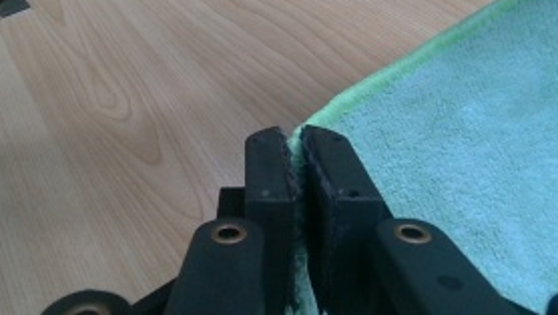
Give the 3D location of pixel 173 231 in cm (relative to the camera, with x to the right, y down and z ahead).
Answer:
(-4.5, 3.1, 18.4)

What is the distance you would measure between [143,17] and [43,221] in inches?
6.47

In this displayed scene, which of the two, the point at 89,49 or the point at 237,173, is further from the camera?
the point at 89,49

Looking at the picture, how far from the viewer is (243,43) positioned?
27.1 cm

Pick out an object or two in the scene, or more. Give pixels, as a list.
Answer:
- cloth [536, 127]

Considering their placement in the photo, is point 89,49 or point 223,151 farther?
point 89,49

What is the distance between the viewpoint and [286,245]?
81 mm

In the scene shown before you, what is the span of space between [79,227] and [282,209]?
13.8 centimetres

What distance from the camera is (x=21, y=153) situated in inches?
8.33

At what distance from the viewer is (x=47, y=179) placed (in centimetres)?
20.1

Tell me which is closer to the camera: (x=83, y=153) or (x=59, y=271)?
(x=59, y=271)

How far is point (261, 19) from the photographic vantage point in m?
0.289

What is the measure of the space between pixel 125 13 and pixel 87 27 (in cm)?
2.8

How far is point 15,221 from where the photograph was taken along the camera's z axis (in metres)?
0.186

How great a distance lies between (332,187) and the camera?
3.18 inches

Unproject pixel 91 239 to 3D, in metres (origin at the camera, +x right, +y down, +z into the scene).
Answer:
(-0.079, 0.035, 0.181)

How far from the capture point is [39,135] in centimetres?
22.0

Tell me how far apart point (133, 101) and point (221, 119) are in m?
0.052
